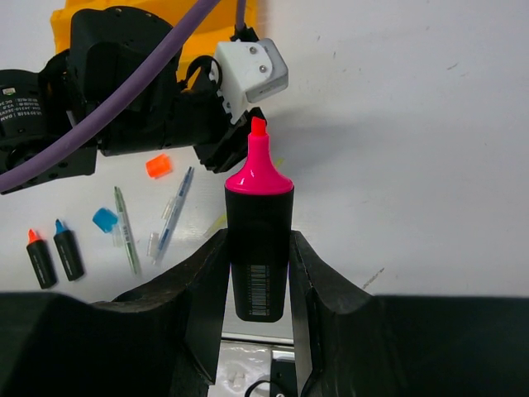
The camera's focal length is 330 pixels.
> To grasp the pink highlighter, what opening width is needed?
2.6 cm
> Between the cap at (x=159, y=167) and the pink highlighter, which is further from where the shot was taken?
the cap
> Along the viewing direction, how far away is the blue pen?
45.1 cm
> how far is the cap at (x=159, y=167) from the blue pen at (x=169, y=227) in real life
8.9 cm
